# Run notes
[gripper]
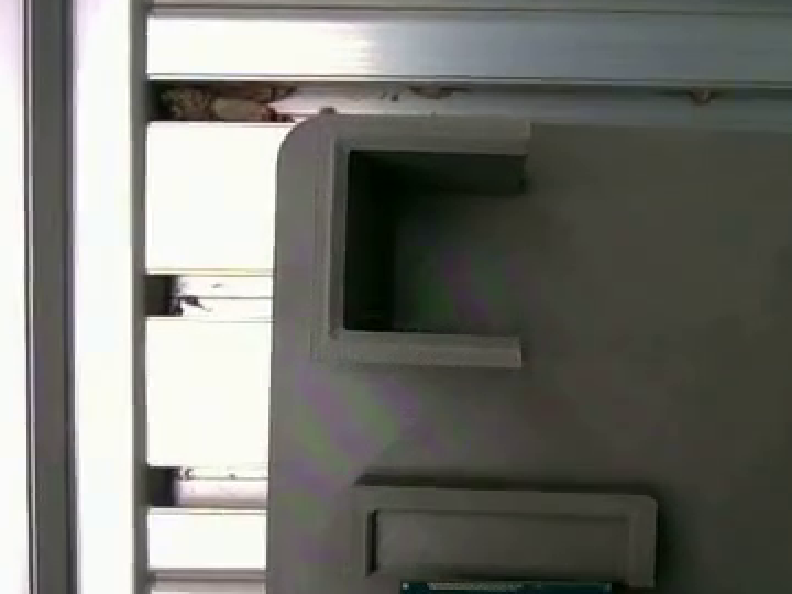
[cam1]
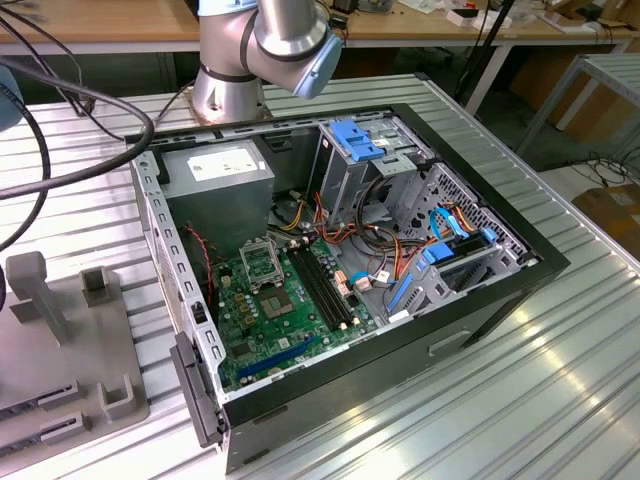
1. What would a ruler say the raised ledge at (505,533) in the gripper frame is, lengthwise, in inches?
2.2
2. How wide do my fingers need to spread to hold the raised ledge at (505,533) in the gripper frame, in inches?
0.7
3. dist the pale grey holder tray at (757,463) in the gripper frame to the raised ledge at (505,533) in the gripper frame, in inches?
2.1
